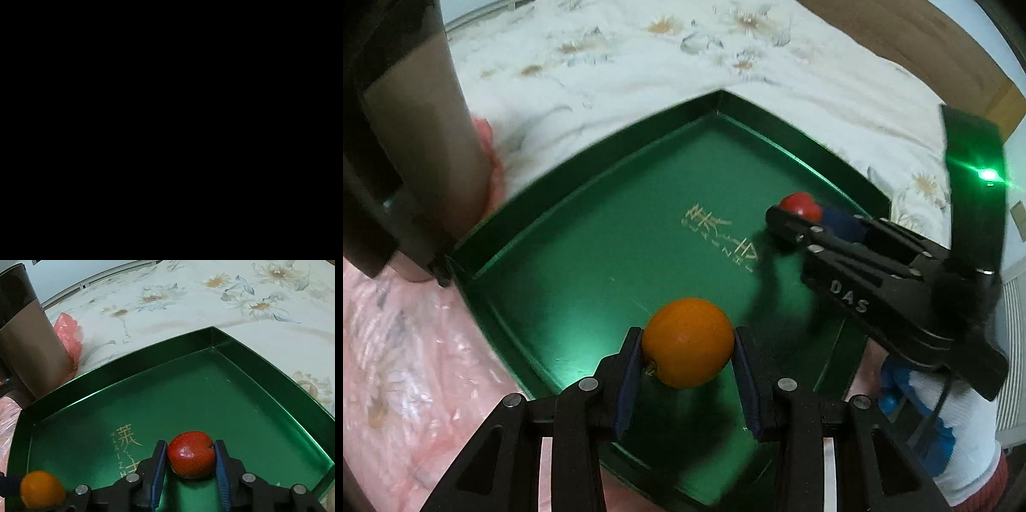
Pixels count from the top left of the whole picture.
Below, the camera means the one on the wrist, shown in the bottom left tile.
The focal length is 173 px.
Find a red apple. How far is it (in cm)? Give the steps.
Pixel: (191, 454)
Edge pixels: (168, 460), (214, 450)
Size in the image = √((214 − 168)² + (460 − 450)²) = 47 px
Actual size ≈ 2.9 cm
Depth = focal length × actual size ÷ size in the image = 173 × 2.9 ÷ 47 = 10.7 cm
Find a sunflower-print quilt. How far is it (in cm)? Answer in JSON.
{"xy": [279, 304], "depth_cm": 29.5}
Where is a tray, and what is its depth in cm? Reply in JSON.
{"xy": [251, 407], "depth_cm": 15.7}
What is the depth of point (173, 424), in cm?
15.4
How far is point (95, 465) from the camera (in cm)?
13.1
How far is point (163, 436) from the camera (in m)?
0.147
